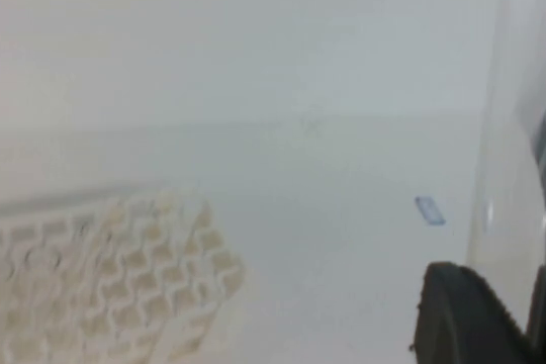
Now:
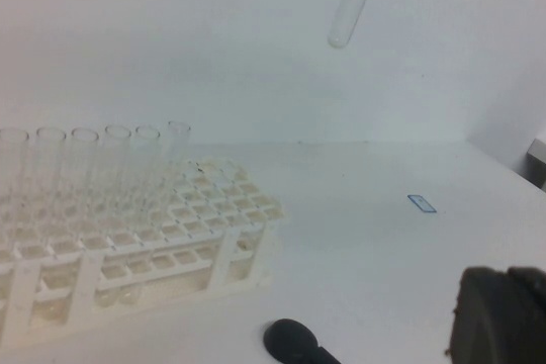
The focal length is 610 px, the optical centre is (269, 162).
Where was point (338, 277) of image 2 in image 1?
[313, 335]
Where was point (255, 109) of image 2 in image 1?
[241, 94]
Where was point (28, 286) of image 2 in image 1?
out of view
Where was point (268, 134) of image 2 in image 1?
[257, 119]
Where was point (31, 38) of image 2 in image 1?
out of view
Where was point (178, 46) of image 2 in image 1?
[142, 27]
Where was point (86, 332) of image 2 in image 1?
out of view
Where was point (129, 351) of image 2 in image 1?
out of view
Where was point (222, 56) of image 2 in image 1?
[201, 37]
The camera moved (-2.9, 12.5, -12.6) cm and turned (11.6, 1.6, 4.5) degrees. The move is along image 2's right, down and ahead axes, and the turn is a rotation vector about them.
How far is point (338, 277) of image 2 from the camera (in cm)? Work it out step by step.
Match in image 1: (313, 335)
Lens distortion: small
With the camera's turn undone = (313, 335) rotated by (-11.6, -1.6, -4.5) degrees = (318, 474)
Disparity in y = 474 - 277 = 197 px
Pixels from centre = 474 - 162 = 312 px
Depth = (focal length × move down - pixels from centre × move ahead) / disparity = (610 × 12.5 - 312 × (-12.6)) / 197 = (7625 - (-3931.2)) / 197 = 11556.2 / 197 = 58.7 cm
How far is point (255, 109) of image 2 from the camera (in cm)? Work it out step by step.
Match in image 1: (241, 94)
Lens distortion: small
With the camera's turn undone = (241, 94) rotated by (-11.6, -1.6, -4.5) degrees = (224, 221)
Disparity in y = 221 - 109 = 112 px
Pixels from centre = 221 - 162 = 59 px
Depth = (focal length × move down - pixels from centre × move ahead) / disparity = (610 × 12.5 - 59 × (-12.6)) / 112 = (7625 - (-743.4)) / 112 = 8368.4 / 112 = 74.7 cm
